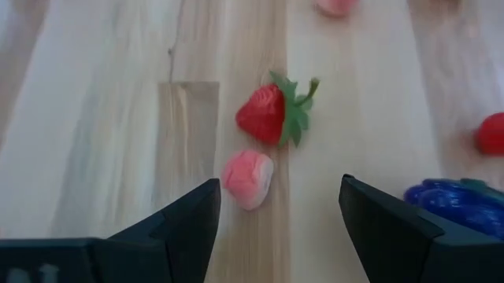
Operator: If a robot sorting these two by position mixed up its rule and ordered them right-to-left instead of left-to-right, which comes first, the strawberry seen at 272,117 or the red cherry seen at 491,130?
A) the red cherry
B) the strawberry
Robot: A)
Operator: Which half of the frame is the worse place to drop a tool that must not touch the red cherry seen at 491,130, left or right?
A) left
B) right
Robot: B)
